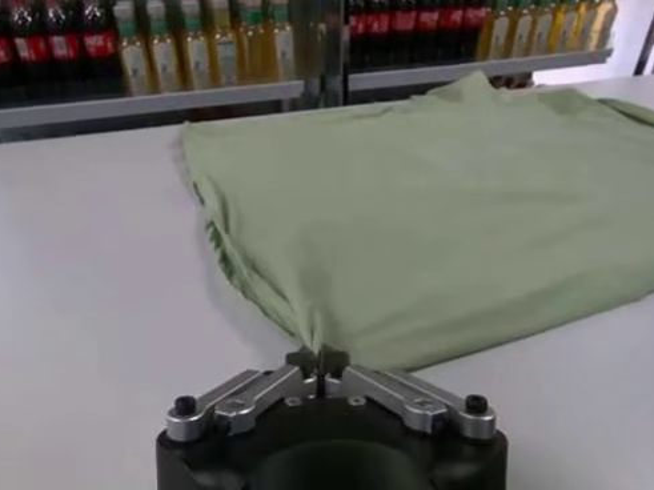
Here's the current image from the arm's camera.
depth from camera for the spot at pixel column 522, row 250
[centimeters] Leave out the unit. 32.1
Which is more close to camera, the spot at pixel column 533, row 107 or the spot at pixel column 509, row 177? spot at pixel column 509, row 177
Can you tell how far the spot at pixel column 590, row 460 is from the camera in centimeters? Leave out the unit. 19.1
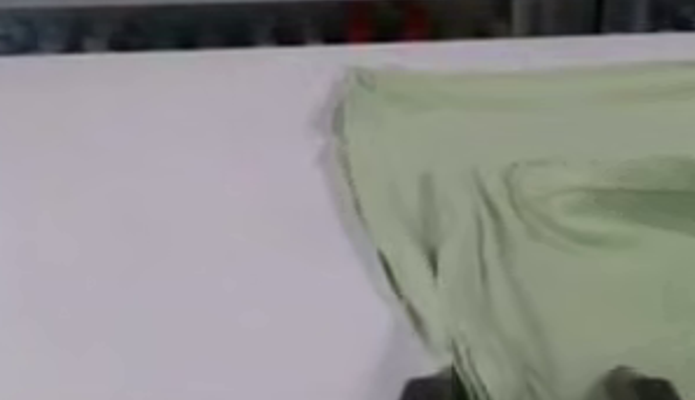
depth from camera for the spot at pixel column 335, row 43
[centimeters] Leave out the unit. 118.3
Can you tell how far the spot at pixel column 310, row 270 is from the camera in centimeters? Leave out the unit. 30.1
